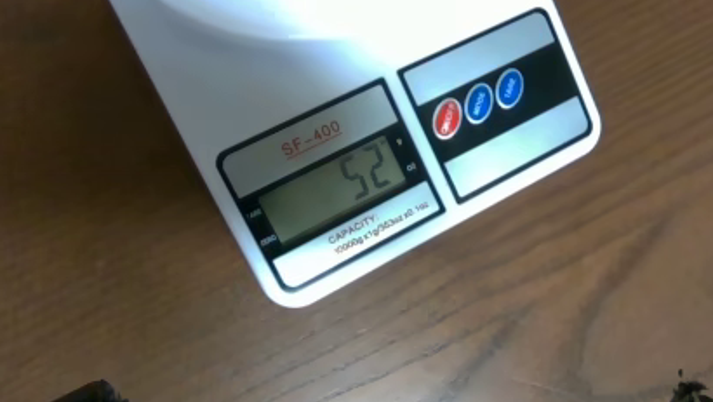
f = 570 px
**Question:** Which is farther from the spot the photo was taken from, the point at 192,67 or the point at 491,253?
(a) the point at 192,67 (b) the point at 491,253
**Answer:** (b)

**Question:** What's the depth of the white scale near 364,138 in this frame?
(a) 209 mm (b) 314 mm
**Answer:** (a)

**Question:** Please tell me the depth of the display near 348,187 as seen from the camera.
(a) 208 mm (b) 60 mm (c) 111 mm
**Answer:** (a)

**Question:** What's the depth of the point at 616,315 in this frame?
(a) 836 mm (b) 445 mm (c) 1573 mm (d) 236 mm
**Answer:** (d)

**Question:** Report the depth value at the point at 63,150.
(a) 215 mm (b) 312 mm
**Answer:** (a)

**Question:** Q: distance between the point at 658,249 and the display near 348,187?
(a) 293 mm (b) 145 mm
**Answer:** (b)

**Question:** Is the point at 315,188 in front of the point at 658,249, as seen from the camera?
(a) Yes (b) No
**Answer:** (a)

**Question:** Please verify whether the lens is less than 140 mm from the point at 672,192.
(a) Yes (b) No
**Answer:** (b)

